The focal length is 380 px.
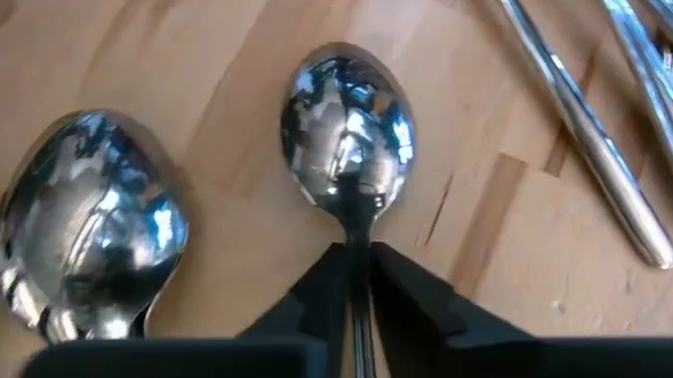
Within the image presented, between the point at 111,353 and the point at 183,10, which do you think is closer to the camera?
the point at 111,353

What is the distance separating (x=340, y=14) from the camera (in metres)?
0.113

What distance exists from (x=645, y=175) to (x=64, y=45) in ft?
0.564

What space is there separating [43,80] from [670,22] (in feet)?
0.587

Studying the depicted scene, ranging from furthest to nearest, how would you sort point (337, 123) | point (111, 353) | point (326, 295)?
1. point (337, 123)
2. point (326, 295)
3. point (111, 353)

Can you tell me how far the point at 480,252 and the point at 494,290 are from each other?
11mm

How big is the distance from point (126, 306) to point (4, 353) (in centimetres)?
4.1

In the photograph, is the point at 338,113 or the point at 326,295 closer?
the point at 326,295

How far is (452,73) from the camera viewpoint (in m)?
0.110

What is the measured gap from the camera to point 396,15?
11.3 cm

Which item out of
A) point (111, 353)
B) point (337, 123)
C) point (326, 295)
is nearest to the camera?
point (111, 353)

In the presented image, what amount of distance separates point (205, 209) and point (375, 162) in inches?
1.94

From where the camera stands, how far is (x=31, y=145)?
0.346ft

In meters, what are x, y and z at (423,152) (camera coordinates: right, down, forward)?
(0.024, -0.010, 0.106)

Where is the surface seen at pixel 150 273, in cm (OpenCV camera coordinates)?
(-4.6, 2.1, 9.1)

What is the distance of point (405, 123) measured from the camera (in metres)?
0.100

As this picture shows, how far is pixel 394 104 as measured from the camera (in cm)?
10.0

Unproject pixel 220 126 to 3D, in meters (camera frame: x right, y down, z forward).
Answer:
(-0.034, -0.018, 0.108)

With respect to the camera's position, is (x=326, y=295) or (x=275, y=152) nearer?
(x=326, y=295)

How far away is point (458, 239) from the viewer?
0.337 ft

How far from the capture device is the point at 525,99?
0.108m

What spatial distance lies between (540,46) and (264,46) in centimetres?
7.8

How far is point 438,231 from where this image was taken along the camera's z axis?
103 mm
